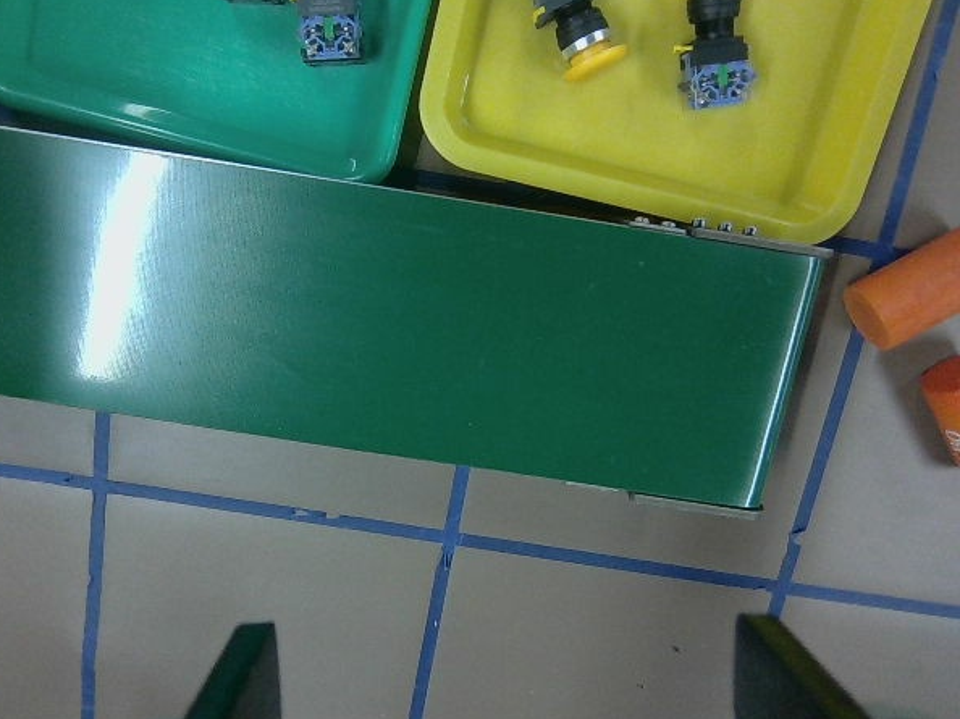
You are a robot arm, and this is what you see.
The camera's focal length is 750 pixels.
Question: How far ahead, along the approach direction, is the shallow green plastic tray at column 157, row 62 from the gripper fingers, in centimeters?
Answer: Around 31.5 centimeters

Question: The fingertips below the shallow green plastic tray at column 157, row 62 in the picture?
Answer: Yes

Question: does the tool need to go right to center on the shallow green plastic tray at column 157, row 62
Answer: No

